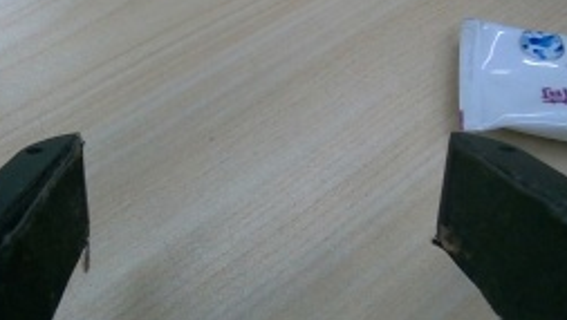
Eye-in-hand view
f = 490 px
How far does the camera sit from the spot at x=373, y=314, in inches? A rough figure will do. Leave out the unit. 5
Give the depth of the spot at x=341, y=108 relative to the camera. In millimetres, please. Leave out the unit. 155
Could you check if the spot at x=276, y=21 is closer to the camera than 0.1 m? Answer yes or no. no
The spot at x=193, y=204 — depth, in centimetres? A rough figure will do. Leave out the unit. 13
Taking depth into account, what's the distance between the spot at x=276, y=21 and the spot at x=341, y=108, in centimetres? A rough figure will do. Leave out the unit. 4
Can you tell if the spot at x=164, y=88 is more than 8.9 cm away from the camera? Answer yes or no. yes
